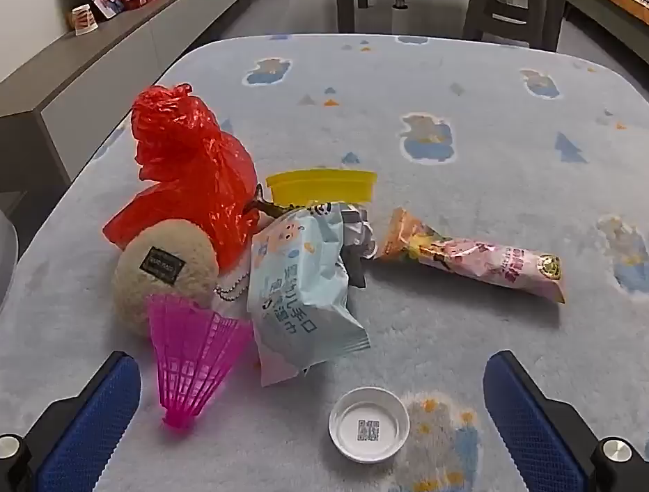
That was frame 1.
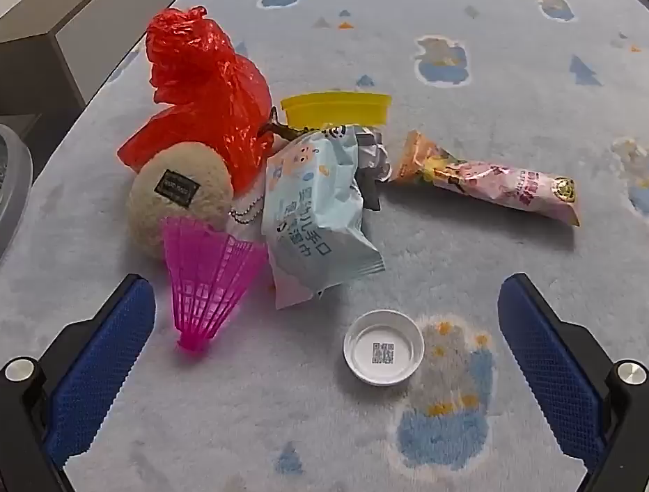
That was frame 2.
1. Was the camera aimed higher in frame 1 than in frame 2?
yes
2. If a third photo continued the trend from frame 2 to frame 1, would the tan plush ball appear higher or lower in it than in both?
lower
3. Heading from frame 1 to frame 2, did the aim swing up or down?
down
